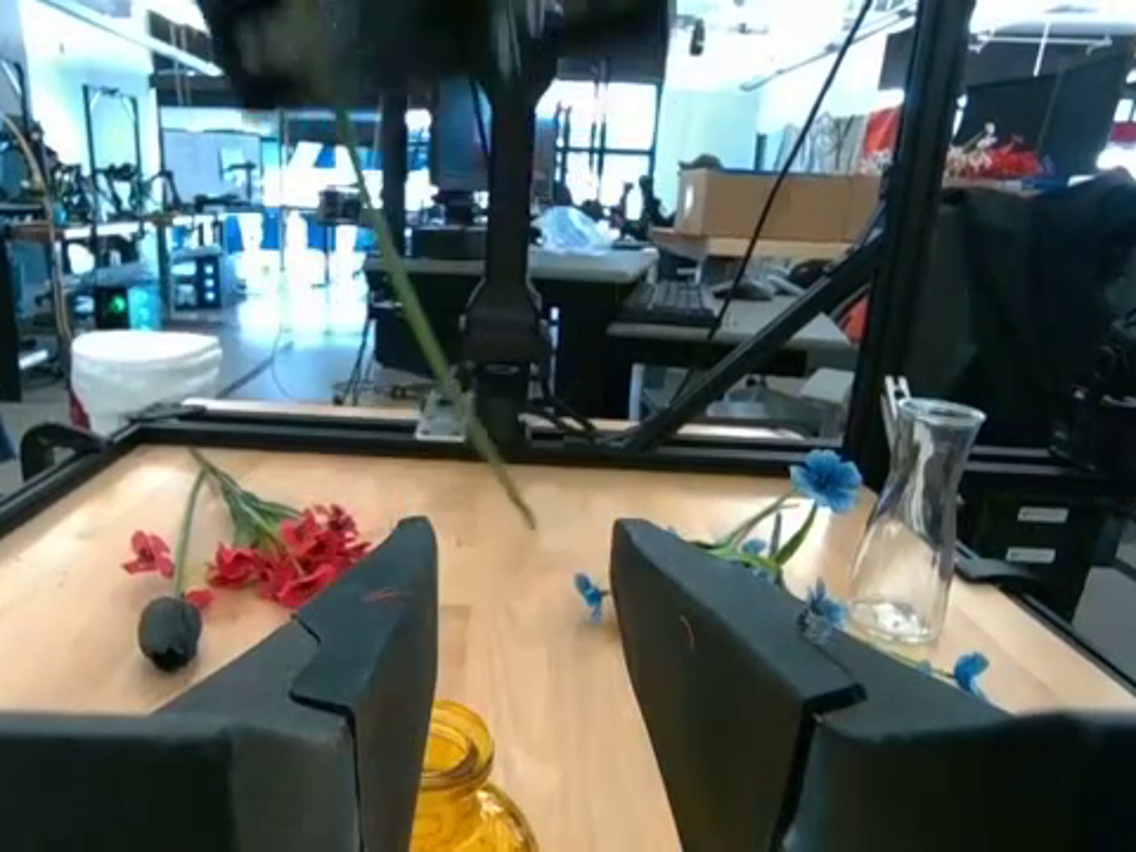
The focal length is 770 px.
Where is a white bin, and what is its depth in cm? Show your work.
Position in the image: (136, 368)
Endpoints: (72, 383), (216, 383)
Span in pixels = 216 - 72 = 144 px
Actual span: about 45.0 cm
Depth = focal length * actual span / span in pixels = 770 * 45.0 / 144 = 240.6 cm
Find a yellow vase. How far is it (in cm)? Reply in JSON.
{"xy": [467, 817], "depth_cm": 19.7}
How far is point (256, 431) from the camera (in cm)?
79.4
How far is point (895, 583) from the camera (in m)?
0.48
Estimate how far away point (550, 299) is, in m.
1.26
